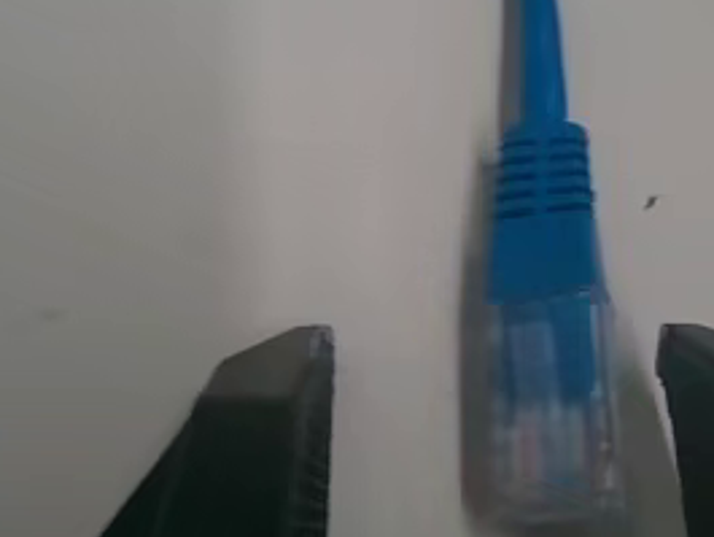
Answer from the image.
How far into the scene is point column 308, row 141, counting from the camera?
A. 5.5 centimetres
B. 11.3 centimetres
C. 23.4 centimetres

B. 11.3 centimetres

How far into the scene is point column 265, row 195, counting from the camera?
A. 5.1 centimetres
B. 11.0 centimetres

B. 11.0 centimetres

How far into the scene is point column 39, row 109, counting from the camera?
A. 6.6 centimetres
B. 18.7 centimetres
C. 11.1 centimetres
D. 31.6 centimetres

C. 11.1 centimetres

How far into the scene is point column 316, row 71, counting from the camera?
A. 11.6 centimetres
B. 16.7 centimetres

A. 11.6 centimetres

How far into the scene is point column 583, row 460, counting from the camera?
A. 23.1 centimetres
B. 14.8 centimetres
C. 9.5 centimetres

C. 9.5 centimetres

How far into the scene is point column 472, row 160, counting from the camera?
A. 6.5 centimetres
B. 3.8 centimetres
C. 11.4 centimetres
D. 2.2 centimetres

C. 11.4 centimetres

